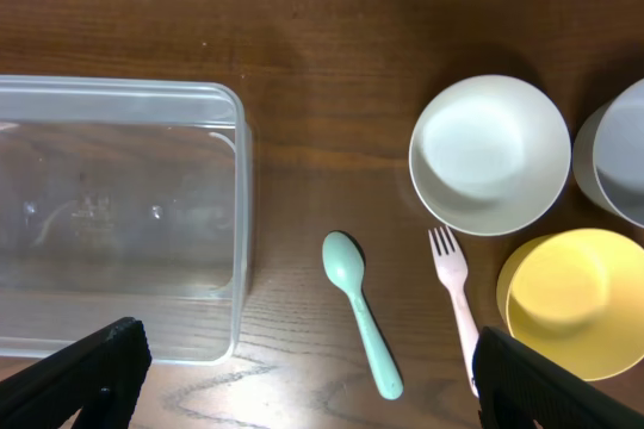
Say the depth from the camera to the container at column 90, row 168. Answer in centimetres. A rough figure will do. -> 35cm
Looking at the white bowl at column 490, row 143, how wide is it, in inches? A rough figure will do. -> 5in
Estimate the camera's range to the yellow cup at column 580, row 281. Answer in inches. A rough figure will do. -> 13in
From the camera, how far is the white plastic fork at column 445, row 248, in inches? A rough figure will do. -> 13in
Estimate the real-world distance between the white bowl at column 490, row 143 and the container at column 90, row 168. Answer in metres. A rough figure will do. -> 0.35m
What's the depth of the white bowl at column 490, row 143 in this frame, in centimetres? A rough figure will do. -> 33cm
